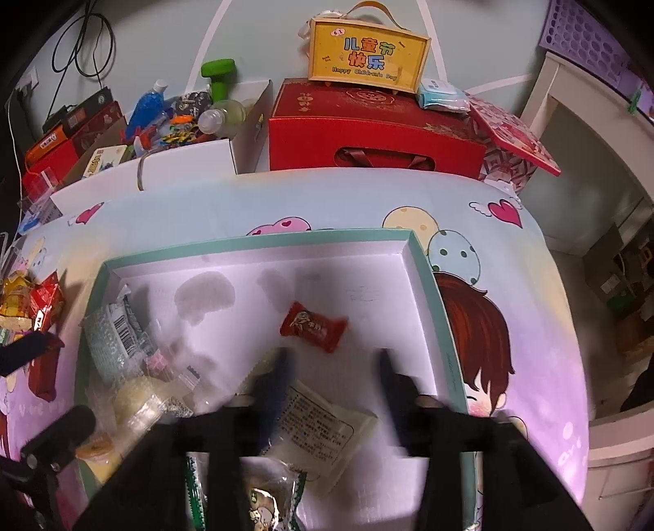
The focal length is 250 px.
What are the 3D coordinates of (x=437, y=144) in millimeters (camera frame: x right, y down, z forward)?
(156, -209, 299)

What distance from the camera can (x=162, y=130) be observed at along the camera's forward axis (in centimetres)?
34.6

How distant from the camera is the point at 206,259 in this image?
19.2 cm

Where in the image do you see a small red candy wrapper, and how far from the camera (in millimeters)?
[313,327], 168 millimeters

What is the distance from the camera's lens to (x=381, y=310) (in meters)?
0.19

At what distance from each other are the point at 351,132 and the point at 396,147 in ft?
0.22

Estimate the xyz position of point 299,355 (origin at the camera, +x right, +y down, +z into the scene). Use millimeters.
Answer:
(-22, 47, 170)

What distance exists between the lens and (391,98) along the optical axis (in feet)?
1.12

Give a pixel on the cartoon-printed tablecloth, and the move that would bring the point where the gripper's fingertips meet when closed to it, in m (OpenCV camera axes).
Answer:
(368,196), offset (0.039, -0.134, 0.124)

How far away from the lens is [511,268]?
212 millimetres

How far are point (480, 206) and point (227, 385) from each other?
12.60 inches

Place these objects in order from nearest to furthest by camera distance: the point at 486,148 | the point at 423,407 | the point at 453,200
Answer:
the point at 423,407, the point at 453,200, the point at 486,148

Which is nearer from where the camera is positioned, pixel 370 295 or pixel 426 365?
pixel 426 365

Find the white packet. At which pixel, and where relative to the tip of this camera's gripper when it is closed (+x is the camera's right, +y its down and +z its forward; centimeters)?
(323, 429), offset (-0.6, 4.6, 0.1)

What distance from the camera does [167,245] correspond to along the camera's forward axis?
0.703 ft

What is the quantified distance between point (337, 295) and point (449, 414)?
134 millimetres

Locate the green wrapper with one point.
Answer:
[262,503]

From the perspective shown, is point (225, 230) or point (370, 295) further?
point (225, 230)

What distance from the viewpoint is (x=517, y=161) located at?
1.145ft

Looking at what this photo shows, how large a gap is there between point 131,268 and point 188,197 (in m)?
0.12

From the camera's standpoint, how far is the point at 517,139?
28.9cm
